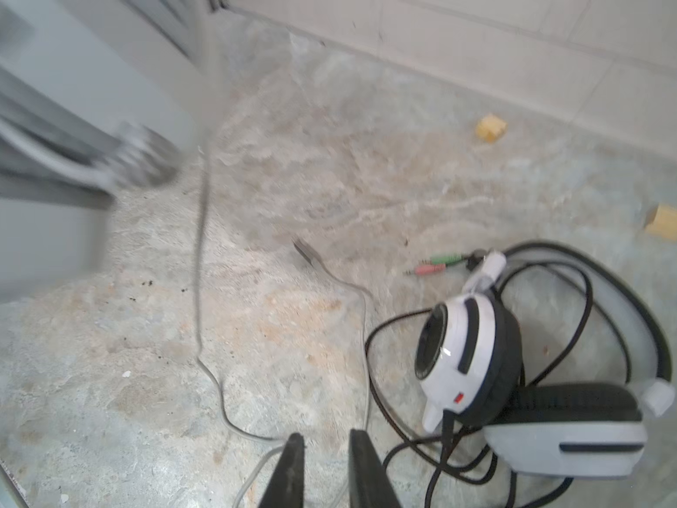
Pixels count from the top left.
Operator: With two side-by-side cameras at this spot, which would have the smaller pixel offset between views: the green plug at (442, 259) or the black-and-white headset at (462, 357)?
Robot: the green plug
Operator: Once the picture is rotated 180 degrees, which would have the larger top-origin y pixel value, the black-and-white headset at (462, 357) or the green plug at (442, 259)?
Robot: the green plug
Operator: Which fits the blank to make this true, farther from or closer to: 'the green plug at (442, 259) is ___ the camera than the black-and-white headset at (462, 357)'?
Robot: farther from
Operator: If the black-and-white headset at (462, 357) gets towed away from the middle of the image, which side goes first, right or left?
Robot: right
